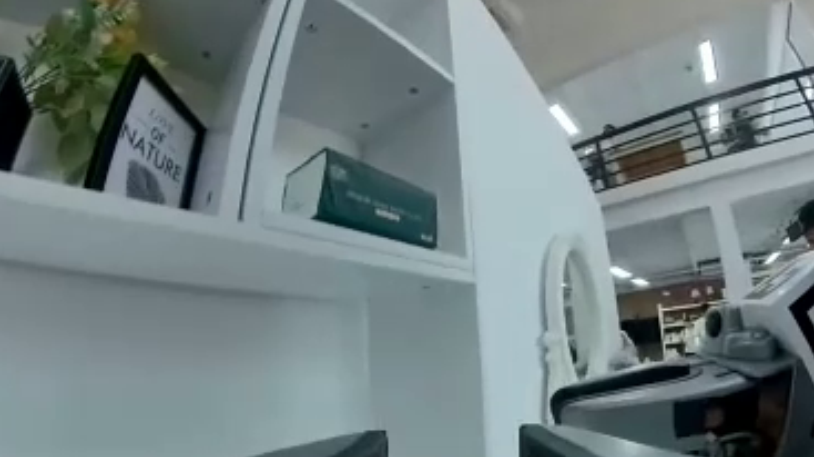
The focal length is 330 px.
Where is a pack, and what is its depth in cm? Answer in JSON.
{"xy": [362, 198], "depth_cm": 31.8}
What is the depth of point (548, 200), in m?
1.44
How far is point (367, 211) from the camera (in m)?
0.32
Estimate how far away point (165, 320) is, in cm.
34.9
